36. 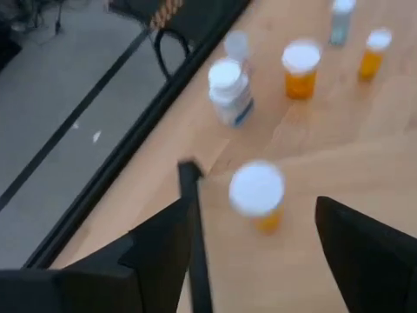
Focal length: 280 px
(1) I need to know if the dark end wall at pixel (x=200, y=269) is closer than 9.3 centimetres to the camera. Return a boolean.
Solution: False
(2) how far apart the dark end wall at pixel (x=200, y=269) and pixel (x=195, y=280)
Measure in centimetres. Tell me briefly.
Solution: Approximately 0.6 centimetres.
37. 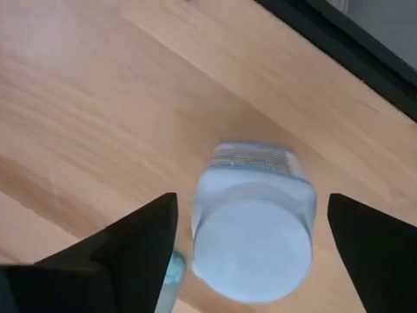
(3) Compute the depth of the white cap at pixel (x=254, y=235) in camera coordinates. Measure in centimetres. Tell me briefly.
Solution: About 8.6 centimetres from the camera.
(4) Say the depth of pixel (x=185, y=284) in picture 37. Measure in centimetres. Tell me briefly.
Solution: Estimated at 19.4 centimetres.
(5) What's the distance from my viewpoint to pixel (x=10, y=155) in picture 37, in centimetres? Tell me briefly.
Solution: It's 18.9 centimetres away.
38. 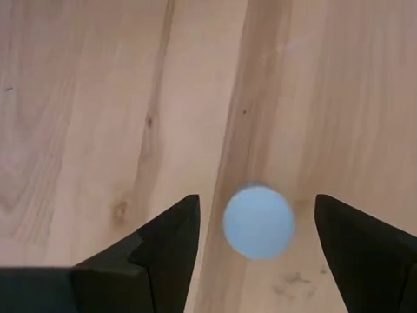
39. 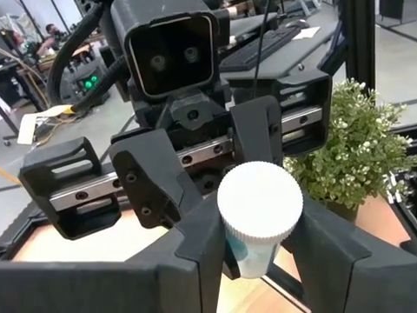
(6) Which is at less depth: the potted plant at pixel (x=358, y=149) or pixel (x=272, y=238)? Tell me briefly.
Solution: Pixel (x=272, y=238) is nearer.
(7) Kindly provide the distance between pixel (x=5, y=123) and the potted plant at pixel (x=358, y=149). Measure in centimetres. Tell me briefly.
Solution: I'd say 568.5 centimetres.
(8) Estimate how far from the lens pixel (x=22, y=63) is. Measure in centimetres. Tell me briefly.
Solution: That's 415.2 centimetres.
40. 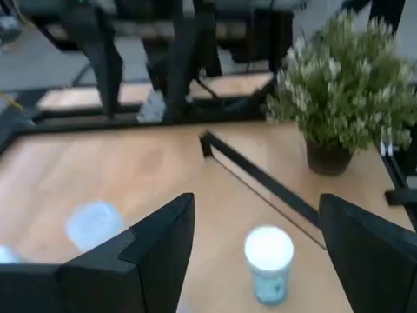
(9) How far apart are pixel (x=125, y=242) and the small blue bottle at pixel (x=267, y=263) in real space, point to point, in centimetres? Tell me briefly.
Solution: It comes to 9.7 centimetres.
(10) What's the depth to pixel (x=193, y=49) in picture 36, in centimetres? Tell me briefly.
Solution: It's 44.2 centimetres away.
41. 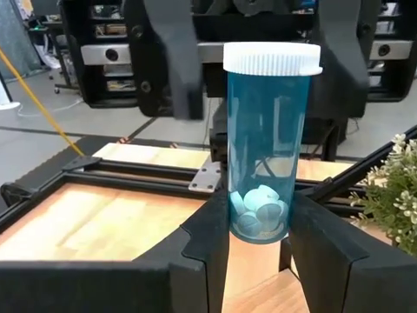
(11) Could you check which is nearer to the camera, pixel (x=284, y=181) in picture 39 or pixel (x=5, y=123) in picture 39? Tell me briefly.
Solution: Pixel (x=284, y=181) in picture 39 sits closer.
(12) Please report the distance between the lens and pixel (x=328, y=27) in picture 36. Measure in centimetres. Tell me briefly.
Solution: I'd say 41.4 centimetres.
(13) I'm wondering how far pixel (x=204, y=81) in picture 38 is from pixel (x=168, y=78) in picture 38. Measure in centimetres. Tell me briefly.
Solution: Roughly 2.2 centimetres in a straight line.
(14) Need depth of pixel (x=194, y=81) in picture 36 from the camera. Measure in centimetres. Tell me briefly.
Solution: About 44.1 centimetres from the camera.
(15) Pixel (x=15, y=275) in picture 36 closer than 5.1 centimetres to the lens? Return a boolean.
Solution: True
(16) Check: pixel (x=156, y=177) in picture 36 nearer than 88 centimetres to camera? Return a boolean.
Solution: True
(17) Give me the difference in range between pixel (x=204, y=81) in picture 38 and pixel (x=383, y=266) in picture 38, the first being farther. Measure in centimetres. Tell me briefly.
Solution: 11.0 centimetres.
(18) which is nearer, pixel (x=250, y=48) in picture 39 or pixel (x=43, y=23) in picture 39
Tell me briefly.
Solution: The closer one is pixel (x=250, y=48) in picture 39.
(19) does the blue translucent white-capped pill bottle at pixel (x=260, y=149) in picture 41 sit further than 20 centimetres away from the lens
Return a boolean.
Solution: False
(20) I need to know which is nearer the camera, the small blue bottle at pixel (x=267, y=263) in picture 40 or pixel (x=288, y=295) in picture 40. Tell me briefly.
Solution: The small blue bottle at pixel (x=267, y=263) in picture 40 is closest.
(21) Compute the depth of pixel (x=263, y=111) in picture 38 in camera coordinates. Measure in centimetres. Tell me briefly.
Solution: Roughly 16.7 centimetres from the viewpoint.
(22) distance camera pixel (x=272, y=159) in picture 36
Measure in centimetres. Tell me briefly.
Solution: It's roughly 35.4 centimetres from the lens.
